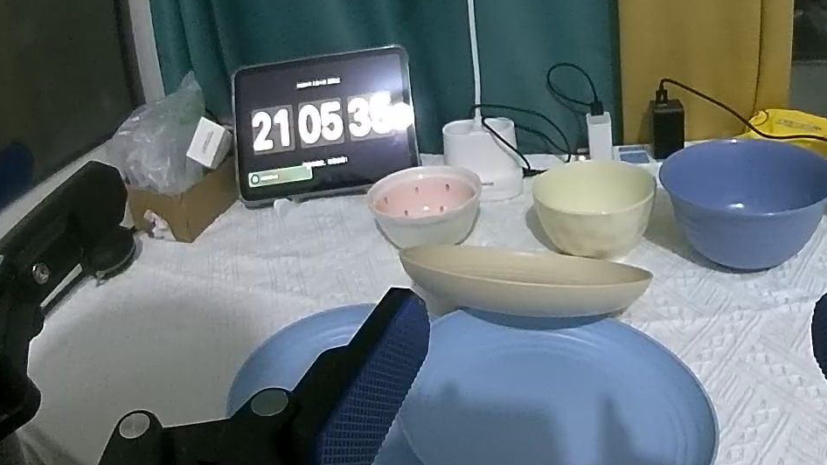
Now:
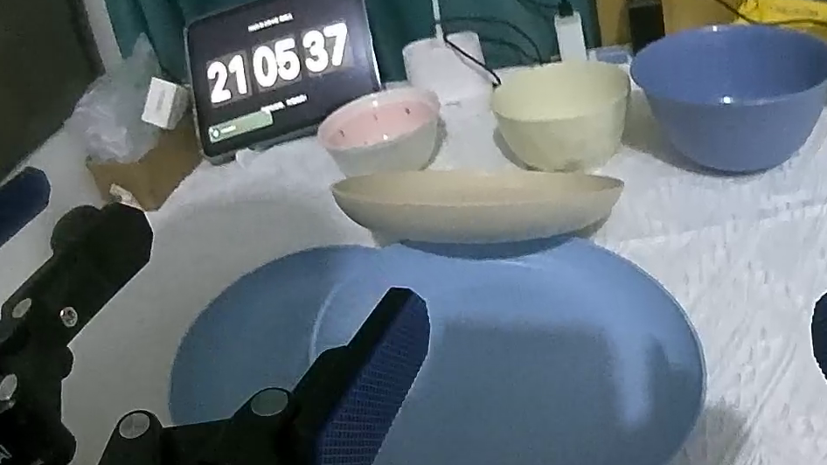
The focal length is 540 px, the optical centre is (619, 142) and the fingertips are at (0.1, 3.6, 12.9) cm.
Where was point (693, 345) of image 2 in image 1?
[707, 410]
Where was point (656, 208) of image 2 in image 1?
[674, 296]
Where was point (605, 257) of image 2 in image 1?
[631, 333]
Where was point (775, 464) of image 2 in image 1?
out of view
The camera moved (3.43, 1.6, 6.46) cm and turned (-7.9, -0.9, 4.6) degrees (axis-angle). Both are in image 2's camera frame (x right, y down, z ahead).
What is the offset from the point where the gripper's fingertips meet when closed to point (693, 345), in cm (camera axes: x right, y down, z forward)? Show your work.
Same point in image 1: (707, 410)
Lens distortion: too large to triangulate
Estimated depth ≈ 26.1 cm
Right of the camera ≈ 3.8 cm
Down from the camera ≈ 10.4 cm
From the fingertips = (right, down, depth) - fingertips = (3.8, 10.4, 26.1) - (0.1, 3.6, 12.9) = (3.7, 6.8, 13.2) cm
Between the fingers? no
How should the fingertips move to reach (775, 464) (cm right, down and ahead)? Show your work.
Same point in image 1: out of view, so can't triangulate
Estimated depth ≈ 20.8 cm
Right of the camera ≈ 7.2 cm
Down from the camera ≈ 14.8 cm
From the fingertips = (right, down, depth) - fingertips = (7.2, 14.8, 20.8) - (0.1, 3.6, 12.9) = (7.1, 11.2, 7.9) cm
Between the fingers? no
